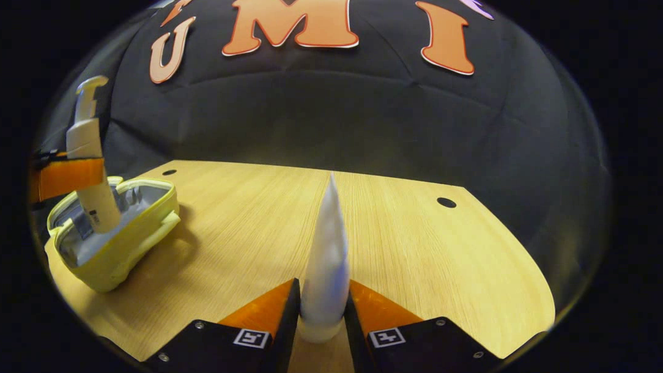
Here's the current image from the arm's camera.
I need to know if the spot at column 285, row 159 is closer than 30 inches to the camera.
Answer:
yep
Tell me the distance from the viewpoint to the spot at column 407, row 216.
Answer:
14.8 inches
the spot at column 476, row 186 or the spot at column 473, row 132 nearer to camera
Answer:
the spot at column 473, row 132
